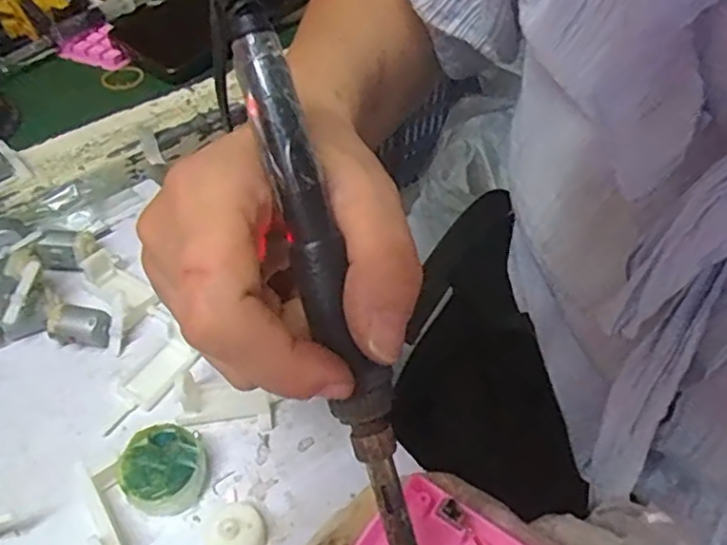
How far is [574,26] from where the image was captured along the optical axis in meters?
0.22

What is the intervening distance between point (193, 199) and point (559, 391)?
0.22 metres

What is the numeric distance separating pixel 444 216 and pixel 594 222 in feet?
1.49

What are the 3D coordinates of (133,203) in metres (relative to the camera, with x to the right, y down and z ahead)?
(-0.136, -0.041, 0.376)

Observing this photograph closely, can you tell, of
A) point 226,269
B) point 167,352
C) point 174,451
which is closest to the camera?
point 226,269

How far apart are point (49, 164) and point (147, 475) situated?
218mm

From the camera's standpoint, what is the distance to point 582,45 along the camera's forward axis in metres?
0.22

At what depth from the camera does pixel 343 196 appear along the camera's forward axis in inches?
7.44

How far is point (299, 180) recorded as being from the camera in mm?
180

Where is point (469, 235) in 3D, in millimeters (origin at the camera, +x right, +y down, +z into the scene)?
(70, -25, 425)

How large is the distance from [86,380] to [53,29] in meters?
0.32

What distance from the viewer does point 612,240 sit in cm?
23.5

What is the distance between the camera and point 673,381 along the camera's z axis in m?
0.23

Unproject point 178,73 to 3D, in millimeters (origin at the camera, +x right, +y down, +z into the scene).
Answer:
(-135, -145, 464)

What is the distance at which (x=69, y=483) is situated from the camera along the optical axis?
265 millimetres

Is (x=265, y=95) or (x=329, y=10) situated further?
(x=329, y=10)

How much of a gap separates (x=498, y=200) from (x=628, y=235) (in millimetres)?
201

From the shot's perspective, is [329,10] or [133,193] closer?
[329,10]

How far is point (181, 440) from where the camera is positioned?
0.854ft

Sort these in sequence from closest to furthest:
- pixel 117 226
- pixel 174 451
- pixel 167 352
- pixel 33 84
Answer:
pixel 174 451 < pixel 167 352 < pixel 117 226 < pixel 33 84

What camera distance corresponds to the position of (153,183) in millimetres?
393

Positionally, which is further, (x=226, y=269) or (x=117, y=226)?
(x=117, y=226)

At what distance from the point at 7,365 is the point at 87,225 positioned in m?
0.09
